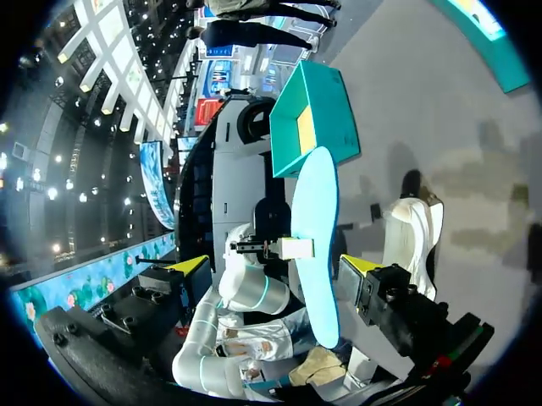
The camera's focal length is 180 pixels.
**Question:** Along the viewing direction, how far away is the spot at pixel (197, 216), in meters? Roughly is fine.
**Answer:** Around 2.55 m

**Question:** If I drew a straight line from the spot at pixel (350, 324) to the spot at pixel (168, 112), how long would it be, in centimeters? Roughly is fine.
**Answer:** Around 847 cm

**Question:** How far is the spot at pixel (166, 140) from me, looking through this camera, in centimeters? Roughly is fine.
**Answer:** Around 621 cm

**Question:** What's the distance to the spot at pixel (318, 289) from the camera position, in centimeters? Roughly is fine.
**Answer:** Around 18 cm

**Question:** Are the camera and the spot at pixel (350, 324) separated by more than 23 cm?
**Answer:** Yes

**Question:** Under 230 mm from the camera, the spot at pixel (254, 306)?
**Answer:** No

